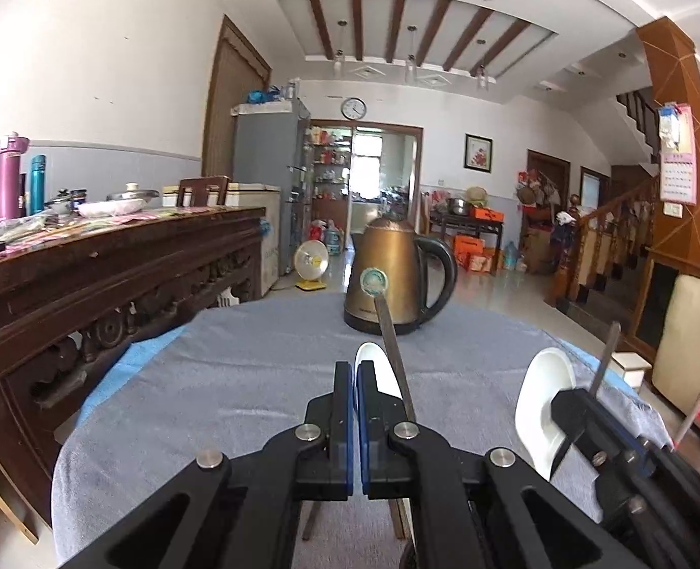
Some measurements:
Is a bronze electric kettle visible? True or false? true
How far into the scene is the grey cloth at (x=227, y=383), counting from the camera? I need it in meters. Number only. 0.38
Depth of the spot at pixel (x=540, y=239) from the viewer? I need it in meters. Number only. 4.14
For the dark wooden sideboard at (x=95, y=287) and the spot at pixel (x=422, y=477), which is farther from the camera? dark wooden sideboard at (x=95, y=287)
